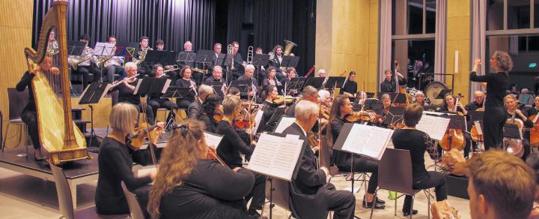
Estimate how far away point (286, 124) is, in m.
5.04
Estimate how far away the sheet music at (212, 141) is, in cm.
396.9
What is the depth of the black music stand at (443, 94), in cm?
982.8
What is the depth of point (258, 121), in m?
5.79
